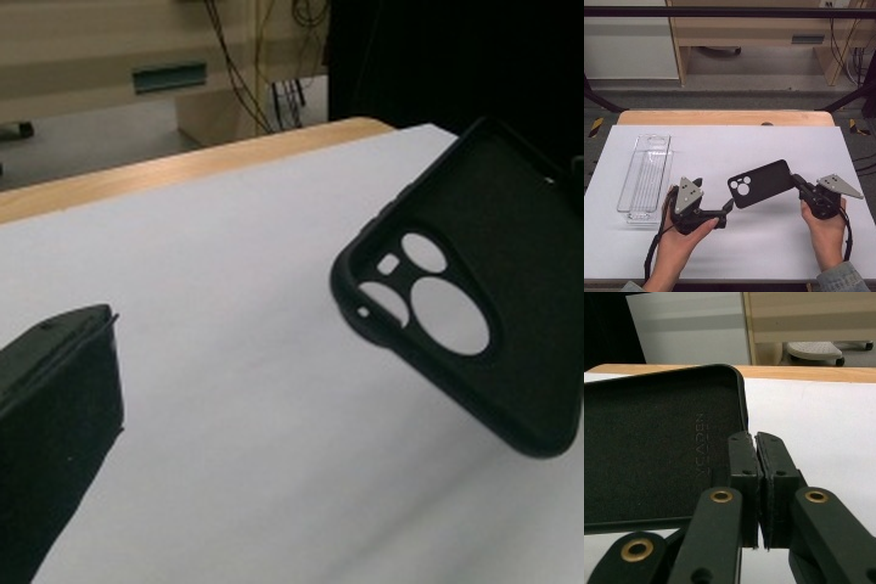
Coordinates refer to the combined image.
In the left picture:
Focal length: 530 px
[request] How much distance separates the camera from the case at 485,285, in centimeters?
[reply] About 17.5 centimeters.
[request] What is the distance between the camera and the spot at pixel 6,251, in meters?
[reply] Close to 0.363 meters.
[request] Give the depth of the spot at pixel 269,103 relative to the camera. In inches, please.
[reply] I'd estimate 66.1 inches.
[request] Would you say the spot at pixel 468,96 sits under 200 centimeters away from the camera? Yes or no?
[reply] Yes.
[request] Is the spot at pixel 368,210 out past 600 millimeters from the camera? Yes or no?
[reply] No.
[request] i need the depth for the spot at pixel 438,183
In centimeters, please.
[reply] 20.0 centimeters, roughly.
